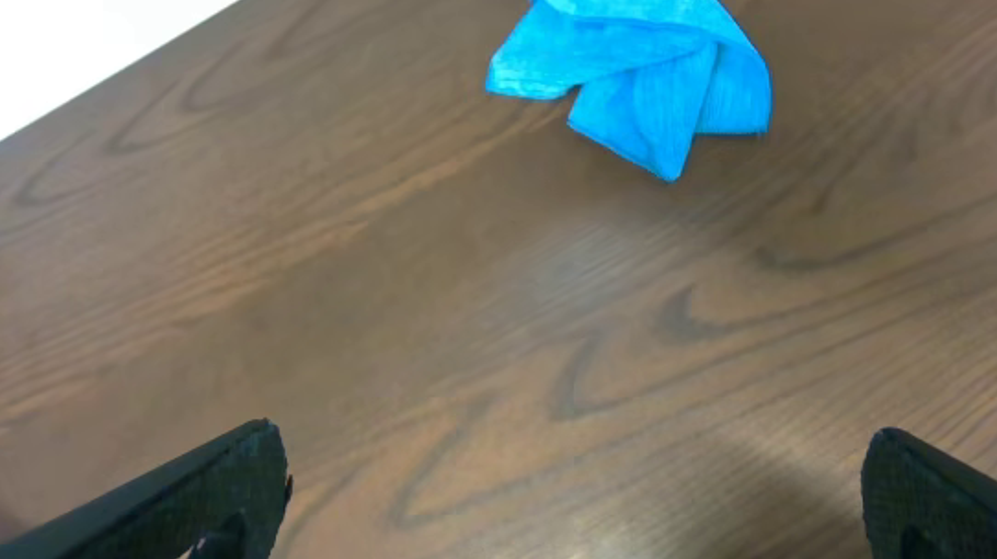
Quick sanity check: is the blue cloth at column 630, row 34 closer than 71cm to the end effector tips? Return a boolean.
true
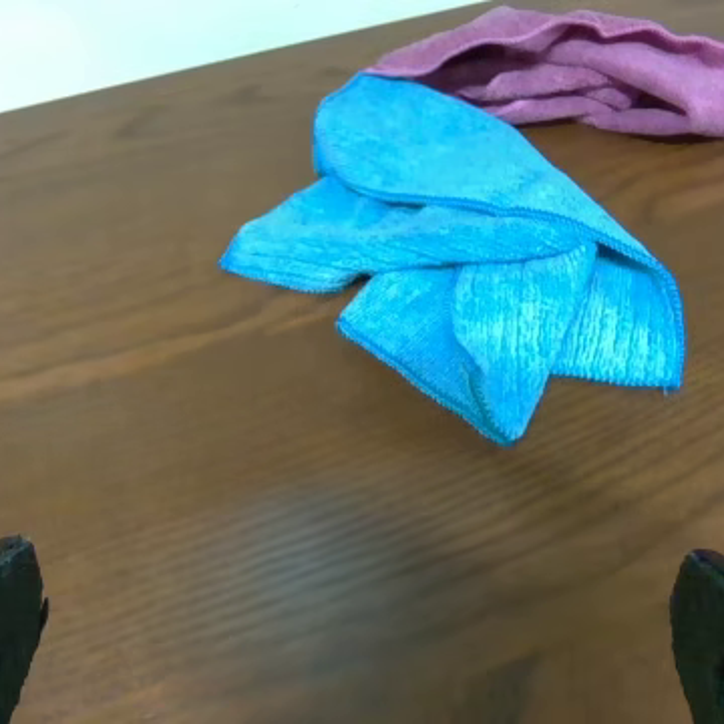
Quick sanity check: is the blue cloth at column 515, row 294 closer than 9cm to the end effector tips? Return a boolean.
false
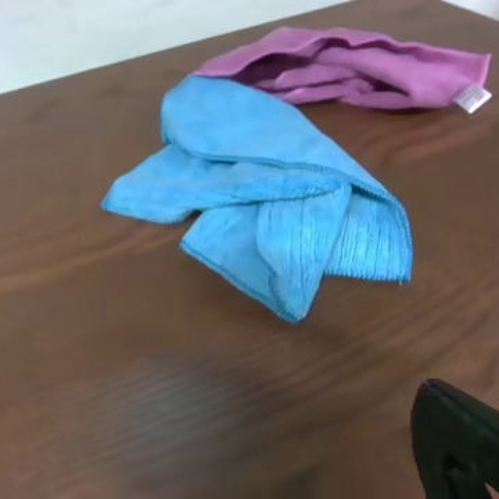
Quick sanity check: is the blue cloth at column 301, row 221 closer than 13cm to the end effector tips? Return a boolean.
false
